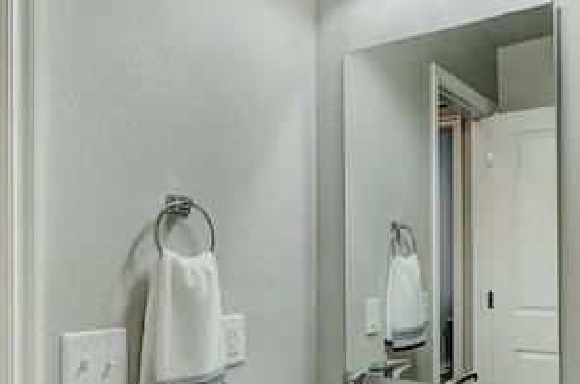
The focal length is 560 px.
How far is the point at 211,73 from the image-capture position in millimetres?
1411

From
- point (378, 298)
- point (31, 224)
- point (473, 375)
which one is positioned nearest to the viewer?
point (31, 224)

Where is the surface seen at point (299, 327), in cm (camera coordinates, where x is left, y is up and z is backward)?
(-3, -38, -154)

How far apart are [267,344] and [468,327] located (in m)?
0.52

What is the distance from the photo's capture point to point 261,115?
1508 millimetres

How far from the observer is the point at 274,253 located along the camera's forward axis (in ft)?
4.91

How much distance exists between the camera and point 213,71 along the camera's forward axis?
1.42 meters

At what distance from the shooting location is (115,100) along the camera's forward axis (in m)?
1.23

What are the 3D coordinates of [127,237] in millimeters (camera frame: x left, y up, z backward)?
(307, -98, -1200)

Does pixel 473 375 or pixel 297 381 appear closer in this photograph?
pixel 473 375

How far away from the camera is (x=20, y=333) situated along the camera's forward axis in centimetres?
104

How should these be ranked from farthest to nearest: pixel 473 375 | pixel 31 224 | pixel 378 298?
1. pixel 378 298
2. pixel 473 375
3. pixel 31 224

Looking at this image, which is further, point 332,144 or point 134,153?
point 332,144

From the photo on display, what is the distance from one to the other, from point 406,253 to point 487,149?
0.35 meters

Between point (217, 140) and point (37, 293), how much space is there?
522 mm

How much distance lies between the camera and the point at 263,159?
150 centimetres

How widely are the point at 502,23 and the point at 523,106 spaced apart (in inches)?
8.0

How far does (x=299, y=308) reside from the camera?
1.54 metres

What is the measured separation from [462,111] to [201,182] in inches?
25.4

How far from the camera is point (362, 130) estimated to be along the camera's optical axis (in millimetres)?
1581

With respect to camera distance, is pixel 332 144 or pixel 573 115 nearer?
pixel 573 115

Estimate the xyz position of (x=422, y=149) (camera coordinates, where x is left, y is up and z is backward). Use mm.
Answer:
(-350, 111, -1459)

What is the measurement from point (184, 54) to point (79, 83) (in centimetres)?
26
